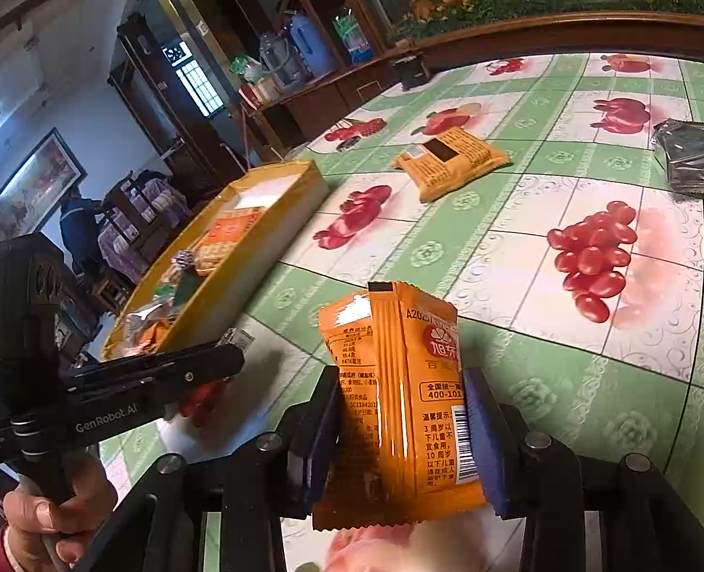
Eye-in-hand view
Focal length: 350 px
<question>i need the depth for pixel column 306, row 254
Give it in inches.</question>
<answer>Roughly 12.1 inches</answer>
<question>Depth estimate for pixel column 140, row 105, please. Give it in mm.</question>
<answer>Roughly 3761 millimeters</answer>
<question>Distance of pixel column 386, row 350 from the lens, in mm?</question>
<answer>Roughly 115 millimeters</answer>
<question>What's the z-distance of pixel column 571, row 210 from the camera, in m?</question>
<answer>Roughly 0.186 meters</answer>
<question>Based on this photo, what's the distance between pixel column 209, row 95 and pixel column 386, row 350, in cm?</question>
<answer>Roughly 588.3 centimeters</answer>
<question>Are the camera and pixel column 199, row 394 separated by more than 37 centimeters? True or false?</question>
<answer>False</answer>
